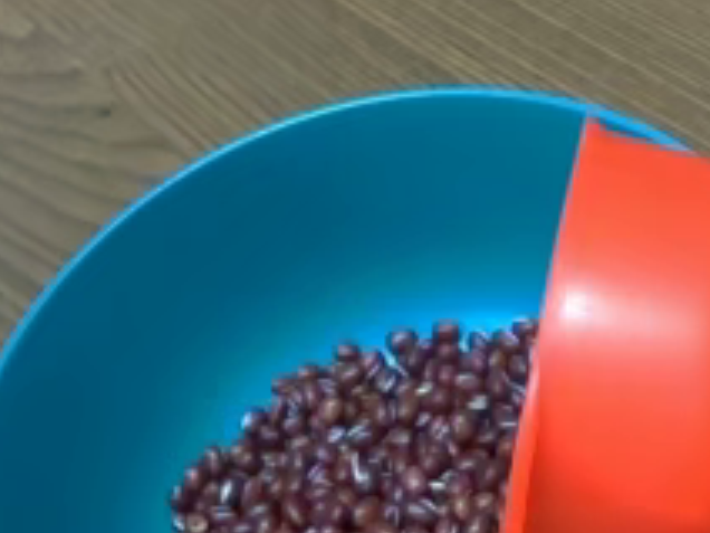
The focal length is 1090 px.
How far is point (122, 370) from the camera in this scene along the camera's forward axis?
10.03 inches

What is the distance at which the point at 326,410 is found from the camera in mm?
271

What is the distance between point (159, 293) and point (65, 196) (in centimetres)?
17.3

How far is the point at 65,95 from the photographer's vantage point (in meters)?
0.454

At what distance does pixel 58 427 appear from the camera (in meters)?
0.241

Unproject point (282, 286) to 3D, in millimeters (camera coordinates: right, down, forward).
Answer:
(-16, 5, 274)

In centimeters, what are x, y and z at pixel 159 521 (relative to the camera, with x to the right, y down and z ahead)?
(-4.4, 5.9, 25.8)

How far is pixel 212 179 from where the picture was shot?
0.833 ft

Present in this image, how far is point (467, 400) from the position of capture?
0.866 ft

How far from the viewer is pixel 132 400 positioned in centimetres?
25.8

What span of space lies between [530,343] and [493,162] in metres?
0.047

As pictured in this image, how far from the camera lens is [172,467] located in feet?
0.868

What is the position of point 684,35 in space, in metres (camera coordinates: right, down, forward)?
(0.121, -0.085, 0.392)

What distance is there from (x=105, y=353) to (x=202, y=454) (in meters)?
0.037

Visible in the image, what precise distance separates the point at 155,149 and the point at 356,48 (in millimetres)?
84

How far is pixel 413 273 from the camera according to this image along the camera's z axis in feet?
0.912

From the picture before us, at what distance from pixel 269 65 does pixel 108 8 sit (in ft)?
0.292
